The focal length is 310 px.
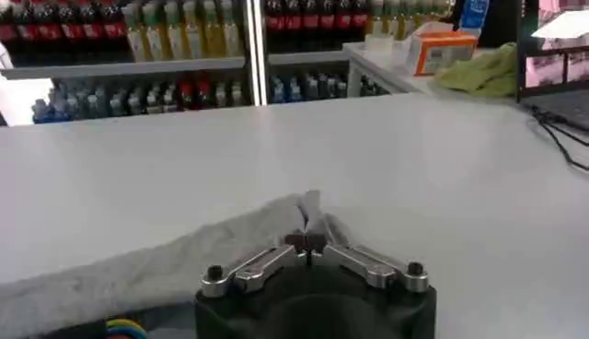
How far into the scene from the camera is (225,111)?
1.904 ft

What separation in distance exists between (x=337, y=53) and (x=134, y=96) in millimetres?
889

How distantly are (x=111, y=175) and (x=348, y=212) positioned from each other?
309mm

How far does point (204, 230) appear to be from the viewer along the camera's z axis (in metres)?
0.292

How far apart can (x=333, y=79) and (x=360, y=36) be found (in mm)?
211

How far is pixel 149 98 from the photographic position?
4.197 feet

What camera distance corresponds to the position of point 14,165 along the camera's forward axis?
0.419 meters

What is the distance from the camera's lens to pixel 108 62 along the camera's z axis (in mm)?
1155

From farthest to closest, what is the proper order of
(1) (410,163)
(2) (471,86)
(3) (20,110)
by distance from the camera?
(3) (20,110) → (2) (471,86) → (1) (410,163)

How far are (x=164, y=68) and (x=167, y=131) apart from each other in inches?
32.94

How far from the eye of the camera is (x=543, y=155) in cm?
43.8

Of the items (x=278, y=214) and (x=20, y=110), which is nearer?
(x=278, y=214)

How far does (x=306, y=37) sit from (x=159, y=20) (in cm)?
58.1

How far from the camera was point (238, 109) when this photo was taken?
1.927ft

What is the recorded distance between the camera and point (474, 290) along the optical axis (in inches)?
9.91

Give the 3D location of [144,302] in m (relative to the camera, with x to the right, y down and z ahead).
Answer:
(-0.113, 0.093, 0.222)

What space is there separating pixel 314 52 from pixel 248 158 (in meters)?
0.982

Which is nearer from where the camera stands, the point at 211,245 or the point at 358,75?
the point at 211,245

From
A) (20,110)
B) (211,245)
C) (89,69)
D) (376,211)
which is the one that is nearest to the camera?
(211,245)

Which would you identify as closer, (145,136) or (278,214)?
(278,214)

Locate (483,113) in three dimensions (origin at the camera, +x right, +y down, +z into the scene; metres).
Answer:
(0.349, -0.116, 0.569)

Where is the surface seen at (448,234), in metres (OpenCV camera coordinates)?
(0.152, 0.060, 0.306)

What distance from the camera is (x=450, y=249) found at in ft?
0.951
